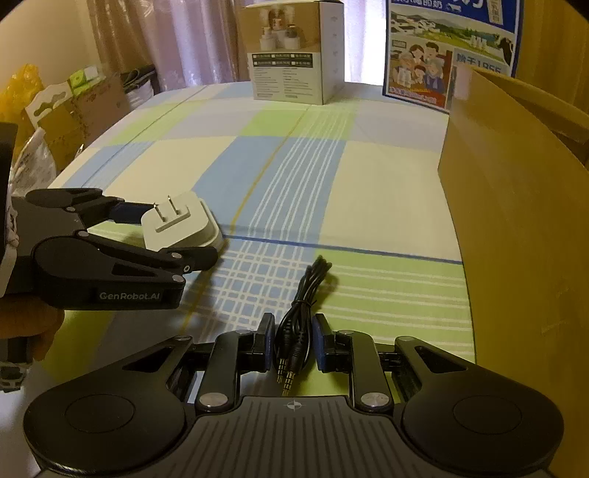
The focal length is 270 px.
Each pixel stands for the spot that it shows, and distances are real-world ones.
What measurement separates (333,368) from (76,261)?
0.131 m

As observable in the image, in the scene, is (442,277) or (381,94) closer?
(442,277)

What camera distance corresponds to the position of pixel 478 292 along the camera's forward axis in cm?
15.2

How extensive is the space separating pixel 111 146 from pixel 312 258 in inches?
17.33

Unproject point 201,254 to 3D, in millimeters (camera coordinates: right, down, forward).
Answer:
(-66, 0, 190)

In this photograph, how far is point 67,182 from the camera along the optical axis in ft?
1.107

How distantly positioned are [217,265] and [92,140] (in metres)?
1.115

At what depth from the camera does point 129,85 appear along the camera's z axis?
3.289 feet

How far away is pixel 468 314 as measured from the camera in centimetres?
16.3

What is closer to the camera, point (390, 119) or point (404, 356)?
point (404, 356)

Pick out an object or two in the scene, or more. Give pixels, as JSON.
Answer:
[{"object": "black audio cable", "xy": [298, 316]}]

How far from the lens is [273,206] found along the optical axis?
0.804 feet

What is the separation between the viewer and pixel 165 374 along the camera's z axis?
0.063 metres

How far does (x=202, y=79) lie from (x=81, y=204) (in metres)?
1.440

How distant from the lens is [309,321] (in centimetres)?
13.9

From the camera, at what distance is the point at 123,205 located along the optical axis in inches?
7.71

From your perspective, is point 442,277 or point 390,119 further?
point 390,119

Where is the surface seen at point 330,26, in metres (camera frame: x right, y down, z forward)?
(0.057, -0.357, 0.317)
